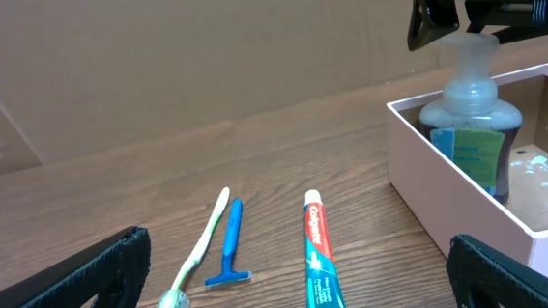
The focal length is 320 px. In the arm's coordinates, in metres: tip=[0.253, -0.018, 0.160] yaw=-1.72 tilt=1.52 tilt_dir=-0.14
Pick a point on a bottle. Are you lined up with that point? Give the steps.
Bottle: at (469, 123)
Where the gripper would land if it went straight down: below the image
Error right in the image ≈ 0.134 m
Error up in the image ≈ 0.164 m
Image right, in the arm's axes = (cos(yaw), sin(yaw)) = (cos(-1.72), sin(-1.72)) = (-0.149, -0.989)
Image up, in the arm's axes = (-sin(yaw), cos(yaw)) = (0.989, -0.149)
Move = error right × image right + error up × image up = 0.134 × (-0.149, -0.989) + 0.164 × (0.989, -0.149) = (0.142, -0.157) m
Target = tip + move = (0.253, -0.018) + (0.142, -0.157) = (0.395, -0.175) m
Distance to move = √(0.142² + (-0.157)²) = 0.212 m
Lined up (within 0.02 m)? 0.212 ≥ 0.02, so no
